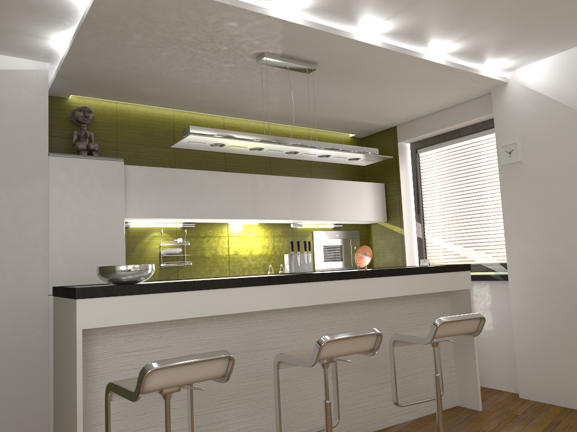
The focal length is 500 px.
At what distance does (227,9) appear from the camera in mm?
2863

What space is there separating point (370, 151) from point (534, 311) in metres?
1.88

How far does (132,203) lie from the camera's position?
4027 mm

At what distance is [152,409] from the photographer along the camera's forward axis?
8.80ft

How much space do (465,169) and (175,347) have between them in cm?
348

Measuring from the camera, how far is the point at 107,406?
2.11 metres

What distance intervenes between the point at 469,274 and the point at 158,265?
8.62ft

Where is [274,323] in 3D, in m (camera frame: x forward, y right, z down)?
(3.16, -0.09, 0.68)

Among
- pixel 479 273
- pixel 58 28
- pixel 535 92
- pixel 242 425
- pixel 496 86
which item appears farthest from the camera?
pixel 479 273

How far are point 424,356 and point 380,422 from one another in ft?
2.10

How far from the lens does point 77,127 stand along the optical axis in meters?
4.18

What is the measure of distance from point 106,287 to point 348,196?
3.32m

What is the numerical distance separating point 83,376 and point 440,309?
8.94 feet

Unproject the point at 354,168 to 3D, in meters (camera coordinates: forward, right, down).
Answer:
(5.86, 0.78, -0.56)

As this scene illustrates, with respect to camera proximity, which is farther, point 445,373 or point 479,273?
point 479,273

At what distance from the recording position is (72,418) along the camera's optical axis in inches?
93.5

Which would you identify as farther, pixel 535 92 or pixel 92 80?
pixel 535 92

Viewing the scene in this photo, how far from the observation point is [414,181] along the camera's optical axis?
5499 mm

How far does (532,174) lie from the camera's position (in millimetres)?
4103

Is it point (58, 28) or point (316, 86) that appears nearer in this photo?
point (58, 28)

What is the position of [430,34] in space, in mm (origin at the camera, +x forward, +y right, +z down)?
(3498, 992, -1272)

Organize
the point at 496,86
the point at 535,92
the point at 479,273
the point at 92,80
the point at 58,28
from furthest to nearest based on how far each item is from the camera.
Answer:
the point at 479,273 > the point at 496,86 > the point at 535,92 > the point at 92,80 > the point at 58,28

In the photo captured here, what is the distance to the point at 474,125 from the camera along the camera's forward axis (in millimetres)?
4876
